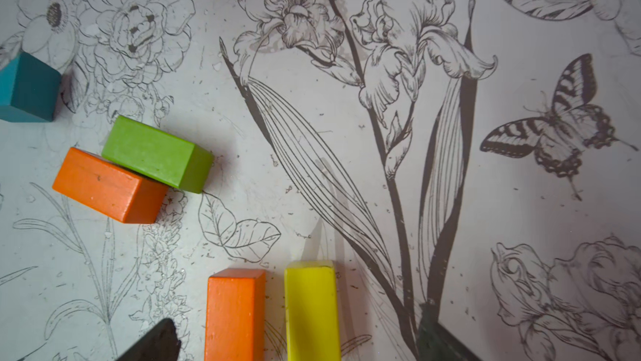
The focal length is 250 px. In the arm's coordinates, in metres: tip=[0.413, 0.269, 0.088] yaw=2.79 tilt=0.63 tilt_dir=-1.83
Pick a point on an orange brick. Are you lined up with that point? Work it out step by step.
Orange brick: at (234, 353)
Going straight down, the gripper lands at: (302, 301)
Error right in the picture: about -0.039 m
Error up in the picture: about -0.028 m
Picture right, in the arm's axes = (cos(yaw), sin(yaw)) = (cos(2.79), sin(2.79)) = (-0.939, 0.344)
Picture up, in the arm's axes = (-sin(yaw), cos(yaw)) = (-0.344, -0.939)
Move = error right * picture right + error up * picture up = -0.039 * (-0.939, 0.344) + (-0.028) * (-0.344, -0.939) = (0.046, 0.013) m
Goal = tip + move = (0.413, 0.269) + (0.046, 0.013) = (0.459, 0.282) m
Length of the move = sqrt(0.046^2 + 0.013^2) = 0.048 m
Lined up (within 0.02 m)? 0.048 >= 0.02, so no
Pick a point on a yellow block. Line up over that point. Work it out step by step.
Yellow block: at (309, 277)
Going straight down, the gripper lands at: (302, 301)
Error right in the picture: about 0.005 m
Error up in the picture: about 0.012 m
Picture right, in the arm's axes = (cos(yaw), sin(yaw)) = (cos(2.79), sin(2.79)) = (-0.939, 0.344)
Picture up, in the arm's axes = (-sin(yaw), cos(yaw)) = (-0.344, -0.939)
Move = error right * picture right + error up * picture up = 0.005 * (-0.939, 0.344) + 0.012 * (-0.344, -0.939) = (-0.009, -0.010) m
Goal = tip + move = (0.413, 0.269) + (-0.009, -0.010) = (0.404, 0.259) m
Length of the move = sqrt((-0.009)^2 + (-0.010)^2) = 0.013 m
Lined up before moving (within 0.02 m)? 0.013 < 0.02, so yes
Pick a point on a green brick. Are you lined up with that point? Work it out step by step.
Green brick: at (141, 148)
Going straight down, the gripper lands at: (302, 301)
Error right in the picture: about -0.106 m
Error up in the picture: about 0.087 m
Picture right, in the arm's axes = (cos(yaw), sin(yaw)) = (cos(2.79), sin(2.79)) = (-0.939, 0.344)
Picture up, in the arm's axes = (-sin(yaw), cos(yaw)) = (-0.344, -0.939)
Move = error right * picture right + error up * picture up = -0.106 * (-0.939, 0.344) + 0.087 * (-0.344, -0.939) = (0.070, -0.118) m
Goal = tip + move = (0.413, 0.269) + (0.070, -0.118) = (0.483, 0.151) m
Length of the move = sqrt(0.070^2 + (-0.118)^2) = 0.137 m
Lined up (within 0.02 m)? 0.137 >= 0.02, so no
